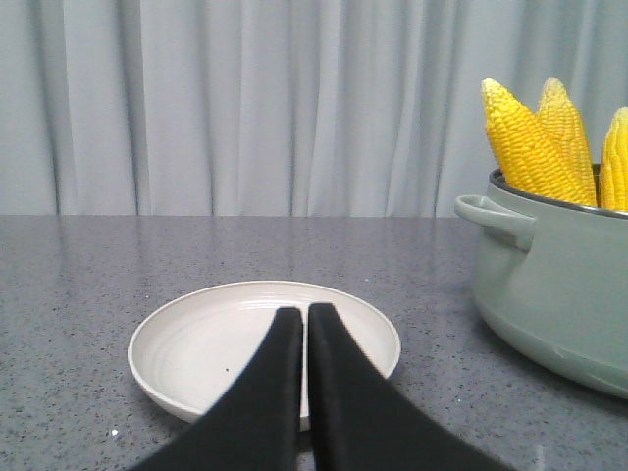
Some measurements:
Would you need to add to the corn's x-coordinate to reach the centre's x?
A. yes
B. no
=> B
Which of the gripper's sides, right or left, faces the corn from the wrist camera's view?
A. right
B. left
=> A
